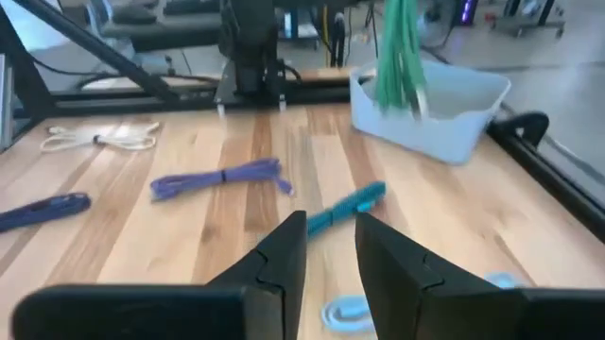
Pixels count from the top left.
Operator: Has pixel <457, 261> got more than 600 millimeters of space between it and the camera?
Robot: No.
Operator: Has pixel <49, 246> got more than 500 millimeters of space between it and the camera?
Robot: No.
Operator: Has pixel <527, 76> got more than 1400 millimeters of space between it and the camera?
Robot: Yes.
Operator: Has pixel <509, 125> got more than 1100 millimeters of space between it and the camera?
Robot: No.
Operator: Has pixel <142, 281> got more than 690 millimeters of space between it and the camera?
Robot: No.
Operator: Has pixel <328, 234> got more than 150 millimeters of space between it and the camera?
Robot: Yes.
